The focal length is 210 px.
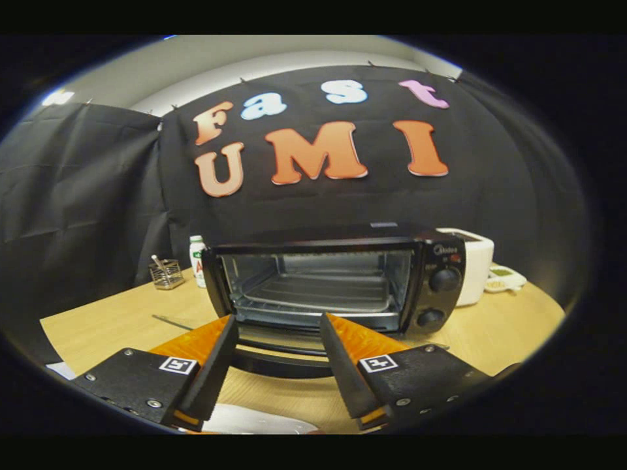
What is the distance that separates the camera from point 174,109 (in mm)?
825

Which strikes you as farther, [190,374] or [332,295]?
[332,295]

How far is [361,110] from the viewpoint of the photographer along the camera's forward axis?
66.3 cm

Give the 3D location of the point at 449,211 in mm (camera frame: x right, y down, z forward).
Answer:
(530, -106, 680)

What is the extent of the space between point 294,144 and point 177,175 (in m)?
0.681

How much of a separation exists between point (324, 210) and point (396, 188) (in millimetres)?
296

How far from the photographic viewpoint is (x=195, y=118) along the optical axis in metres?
0.820

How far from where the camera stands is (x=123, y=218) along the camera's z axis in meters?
0.756

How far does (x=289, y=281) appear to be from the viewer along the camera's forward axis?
1.368ft

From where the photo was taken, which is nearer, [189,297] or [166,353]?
[166,353]

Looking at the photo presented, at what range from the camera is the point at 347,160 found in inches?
28.79

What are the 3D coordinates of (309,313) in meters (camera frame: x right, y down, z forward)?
(-0.002, 0.133, 0.292)

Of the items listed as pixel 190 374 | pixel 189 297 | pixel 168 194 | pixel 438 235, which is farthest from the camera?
pixel 168 194

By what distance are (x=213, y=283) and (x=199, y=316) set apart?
178mm

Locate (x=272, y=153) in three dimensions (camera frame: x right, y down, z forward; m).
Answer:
(-0.155, -0.386, 0.788)

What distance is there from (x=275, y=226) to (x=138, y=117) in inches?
47.03

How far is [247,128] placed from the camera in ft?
2.568

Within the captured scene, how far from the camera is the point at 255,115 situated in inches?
29.90

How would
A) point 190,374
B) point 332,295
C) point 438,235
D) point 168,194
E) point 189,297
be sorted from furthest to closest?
point 168,194 > point 189,297 > point 332,295 > point 438,235 > point 190,374

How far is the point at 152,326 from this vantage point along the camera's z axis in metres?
0.309

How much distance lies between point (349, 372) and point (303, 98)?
3.126 ft

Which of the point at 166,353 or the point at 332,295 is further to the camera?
the point at 332,295

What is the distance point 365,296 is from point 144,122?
4.918 ft
